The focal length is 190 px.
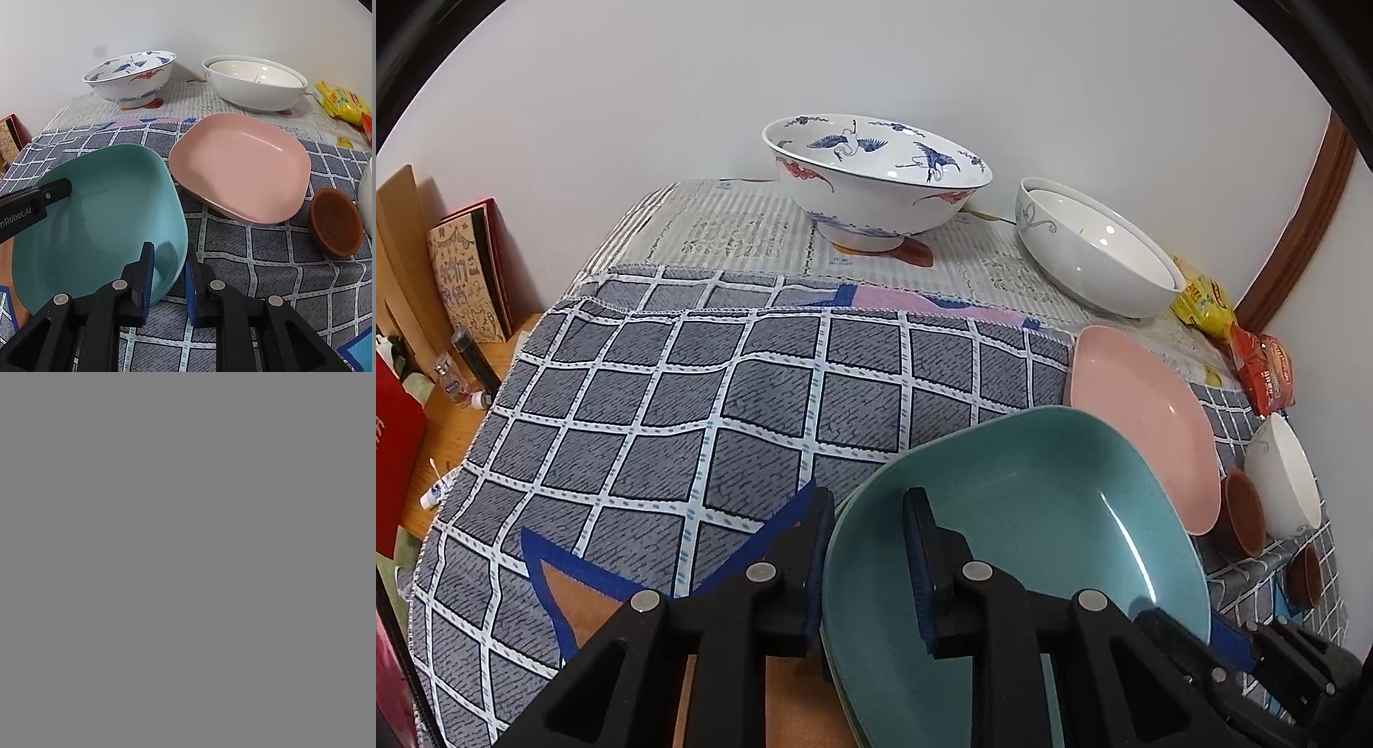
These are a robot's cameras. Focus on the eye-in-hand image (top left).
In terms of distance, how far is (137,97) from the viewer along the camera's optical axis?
29.9 centimetres

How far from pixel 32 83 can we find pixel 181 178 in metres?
0.58

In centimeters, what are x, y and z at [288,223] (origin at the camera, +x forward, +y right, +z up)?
(17.0, 10.3, -3.5)

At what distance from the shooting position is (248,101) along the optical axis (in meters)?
0.27

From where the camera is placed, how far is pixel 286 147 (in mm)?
209

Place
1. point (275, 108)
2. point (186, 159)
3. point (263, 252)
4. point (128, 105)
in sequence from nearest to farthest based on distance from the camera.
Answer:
point (263, 252), point (186, 159), point (275, 108), point (128, 105)

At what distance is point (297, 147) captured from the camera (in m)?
0.20

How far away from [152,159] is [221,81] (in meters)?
0.19

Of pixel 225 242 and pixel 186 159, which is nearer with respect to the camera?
pixel 225 242

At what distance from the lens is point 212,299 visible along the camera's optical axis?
7.0 centimetres

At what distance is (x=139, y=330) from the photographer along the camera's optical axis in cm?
11.2

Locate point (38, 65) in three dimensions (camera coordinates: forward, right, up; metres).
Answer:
(0.340, -0.401, 0.359)

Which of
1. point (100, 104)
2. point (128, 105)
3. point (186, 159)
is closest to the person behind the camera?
point (186, 159)

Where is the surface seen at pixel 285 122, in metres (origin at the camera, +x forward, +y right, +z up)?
(0.271, 0.163, 0.104)

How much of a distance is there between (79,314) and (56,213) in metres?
0.13

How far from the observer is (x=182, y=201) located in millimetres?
186

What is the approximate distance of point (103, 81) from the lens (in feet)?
0.80

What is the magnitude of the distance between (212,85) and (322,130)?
0.686 feet

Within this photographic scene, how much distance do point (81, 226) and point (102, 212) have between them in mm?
25

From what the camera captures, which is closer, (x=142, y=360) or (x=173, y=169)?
(x=142, y=360)

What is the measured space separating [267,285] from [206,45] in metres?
0.45

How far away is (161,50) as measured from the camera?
0.35 meters

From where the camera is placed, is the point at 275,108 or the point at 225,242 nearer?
the point at 225,242
